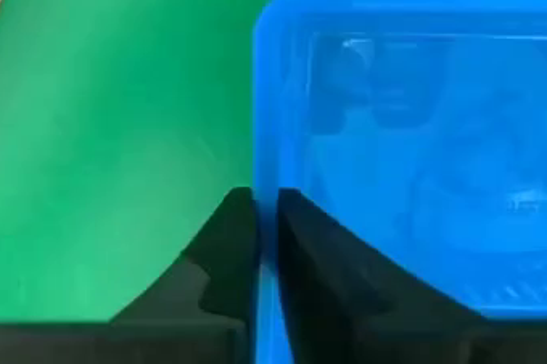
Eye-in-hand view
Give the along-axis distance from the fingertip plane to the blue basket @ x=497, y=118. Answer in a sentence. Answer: The gripper's remaining advance to be level with the blue basket @ x=497, y=118 is 24 mm.
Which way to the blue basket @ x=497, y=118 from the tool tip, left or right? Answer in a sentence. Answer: With the gripper as reference, the blue basket @ x=497, y=118 sits to the right.
